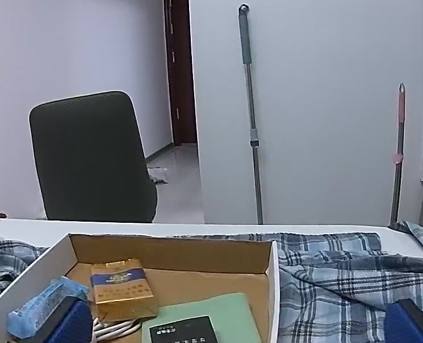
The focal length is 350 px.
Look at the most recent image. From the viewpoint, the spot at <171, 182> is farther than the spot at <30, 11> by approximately 1278 millimetres.
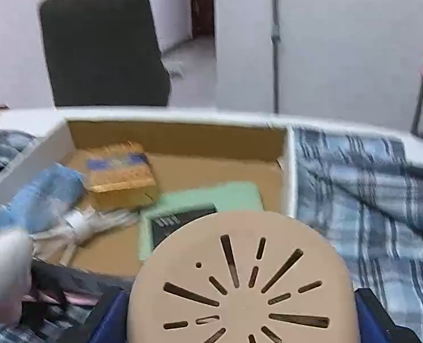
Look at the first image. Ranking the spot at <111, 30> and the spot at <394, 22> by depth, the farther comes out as the spot at <111, 30>.
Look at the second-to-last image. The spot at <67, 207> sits 1142 millimetres from the camera.
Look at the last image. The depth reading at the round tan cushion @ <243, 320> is 102 millimetres.
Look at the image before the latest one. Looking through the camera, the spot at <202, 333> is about 239 millimetres away.
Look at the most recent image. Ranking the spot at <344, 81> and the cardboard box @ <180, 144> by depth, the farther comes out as the spot at <344, 81>.
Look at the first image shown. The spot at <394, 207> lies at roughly 1007 millimetres from the camera.
